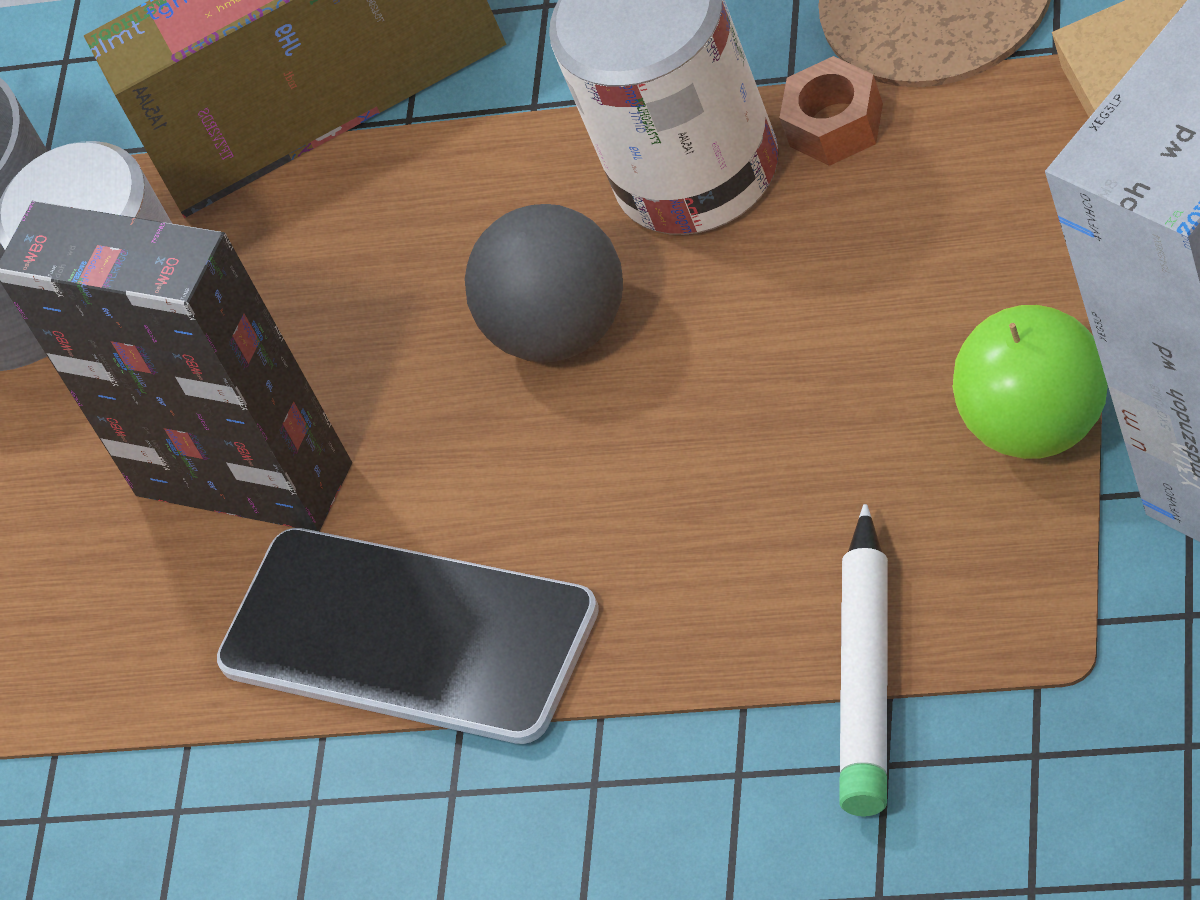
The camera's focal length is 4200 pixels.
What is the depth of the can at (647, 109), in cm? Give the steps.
Physical size: about 7.2 cm
Opposite edges: (588, 132), (750, 72)
Size in the image = sqrt((750 - 588)^2 + (132 - 72)^2) = 173 px
Depth = focal length * physical size / size in the image = 4200 * 7.2 / 173 = 174.8 cm
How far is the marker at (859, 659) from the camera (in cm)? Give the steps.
Physical size: about 1.8 cm
Opposite edges: (841, 659), (886, 660)
Size in the image = sqrt((886 - 841)^2 + (660 - 659)^2) = 45 px
Depth = focal length * physical size / size in the image = 4200 * 1.8 / 45 = 168.0 cm
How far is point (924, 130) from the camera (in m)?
1.806
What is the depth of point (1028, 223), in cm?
176.2
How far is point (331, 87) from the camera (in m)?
1.872
